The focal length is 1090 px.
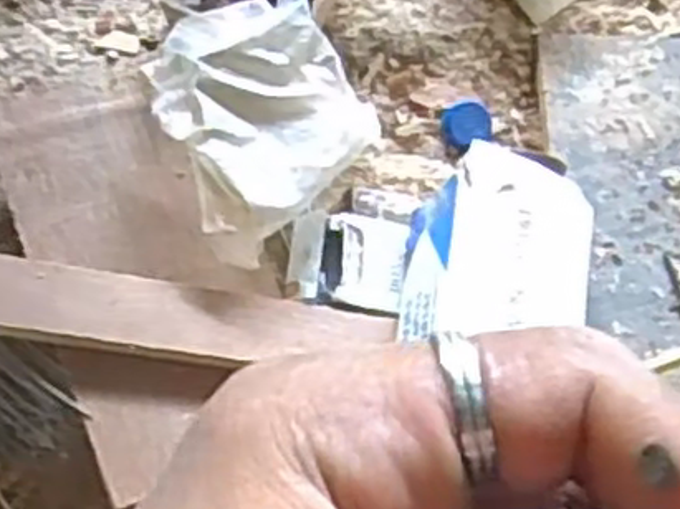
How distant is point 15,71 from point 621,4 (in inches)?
16.56

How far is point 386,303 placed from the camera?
2.090ft

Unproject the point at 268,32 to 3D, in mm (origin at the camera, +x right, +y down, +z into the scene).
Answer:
(-43, -132, 637)

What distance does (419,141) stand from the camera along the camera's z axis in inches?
28.61

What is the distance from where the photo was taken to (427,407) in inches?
5.29

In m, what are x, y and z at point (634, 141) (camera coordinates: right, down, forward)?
(0.190, -0.075, 0.720)

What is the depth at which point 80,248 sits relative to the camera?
1.996 ft

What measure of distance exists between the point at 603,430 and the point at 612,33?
67.3 cm

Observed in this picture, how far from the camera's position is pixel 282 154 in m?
0.620

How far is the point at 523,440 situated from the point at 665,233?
58.5 centimetres

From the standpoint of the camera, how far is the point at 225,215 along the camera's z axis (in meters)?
0.602

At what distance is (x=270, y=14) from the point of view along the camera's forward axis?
2.137ft

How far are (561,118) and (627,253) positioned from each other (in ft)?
0.340

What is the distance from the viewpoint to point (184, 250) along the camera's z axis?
633 millimetres

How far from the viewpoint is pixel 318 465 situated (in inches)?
5.09

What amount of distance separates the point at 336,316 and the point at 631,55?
0.966 ft

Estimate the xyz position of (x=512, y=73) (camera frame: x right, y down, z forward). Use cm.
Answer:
(11.7, -12.5, 75.1)
